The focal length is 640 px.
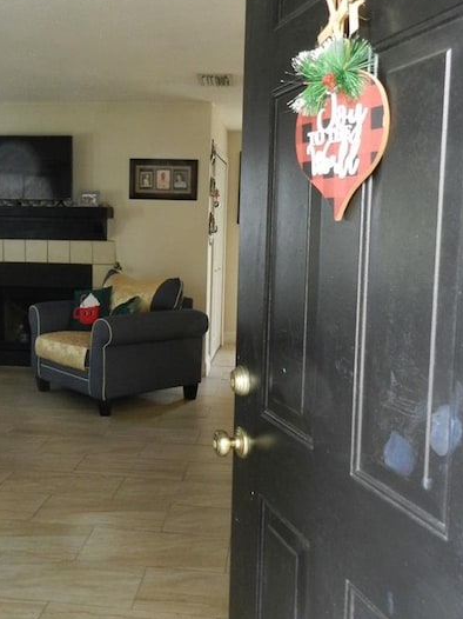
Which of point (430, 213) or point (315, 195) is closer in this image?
point (430, 213)

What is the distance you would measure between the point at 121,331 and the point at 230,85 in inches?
82.1

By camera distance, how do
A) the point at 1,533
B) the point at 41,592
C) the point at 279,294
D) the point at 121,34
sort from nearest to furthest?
1. the point at 279,294
2. the point at 41,592
3. the point at 1,533
4. the point at 121,34

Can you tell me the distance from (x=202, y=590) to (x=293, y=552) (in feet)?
4.55

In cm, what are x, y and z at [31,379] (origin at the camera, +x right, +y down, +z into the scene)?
(-178, 62, 562)

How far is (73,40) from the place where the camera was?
3.90 metres

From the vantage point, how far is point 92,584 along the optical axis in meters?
2.42

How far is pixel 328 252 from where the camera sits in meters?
1.03

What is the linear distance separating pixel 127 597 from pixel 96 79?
153 inches

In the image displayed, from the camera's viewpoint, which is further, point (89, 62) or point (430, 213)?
point (89, 62)

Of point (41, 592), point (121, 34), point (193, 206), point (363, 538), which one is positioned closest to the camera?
point (363, 538)

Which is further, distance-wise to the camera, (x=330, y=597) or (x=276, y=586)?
(x=276, y=586)

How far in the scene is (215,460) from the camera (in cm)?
379

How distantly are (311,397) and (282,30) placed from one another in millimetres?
658

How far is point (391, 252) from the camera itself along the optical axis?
88cm

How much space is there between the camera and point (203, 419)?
4656 millimetres

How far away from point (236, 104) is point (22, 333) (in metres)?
2.94

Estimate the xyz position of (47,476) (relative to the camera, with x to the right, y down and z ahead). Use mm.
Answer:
(-1001, 903, 3458)

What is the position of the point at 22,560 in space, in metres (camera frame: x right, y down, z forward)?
(-0.84, 1.01, 2.55)

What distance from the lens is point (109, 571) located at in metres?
2.51

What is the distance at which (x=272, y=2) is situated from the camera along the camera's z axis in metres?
1.21

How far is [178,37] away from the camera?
379cm

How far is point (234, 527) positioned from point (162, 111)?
493 cm
